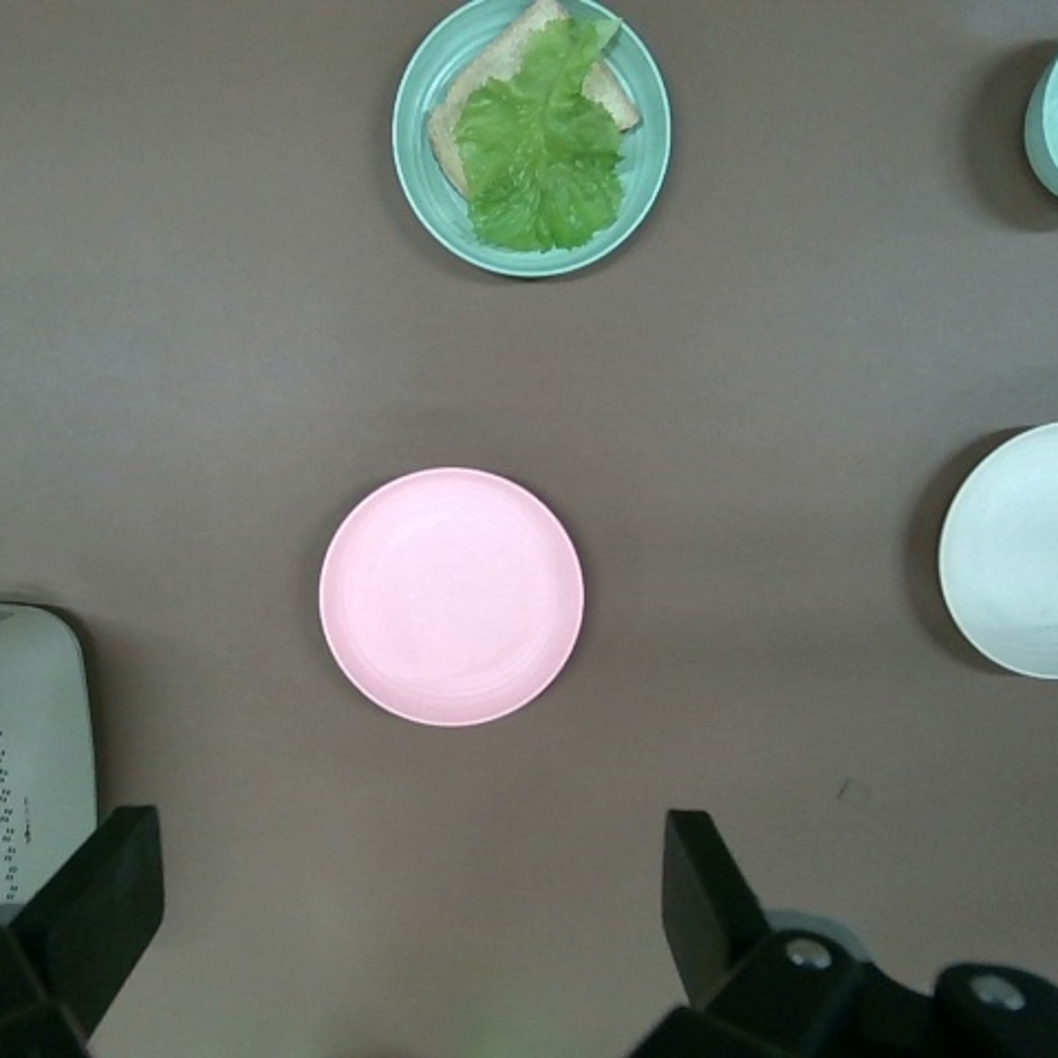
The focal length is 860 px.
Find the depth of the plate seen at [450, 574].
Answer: ~65.7 centimeters.
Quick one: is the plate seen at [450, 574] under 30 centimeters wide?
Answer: Yes.
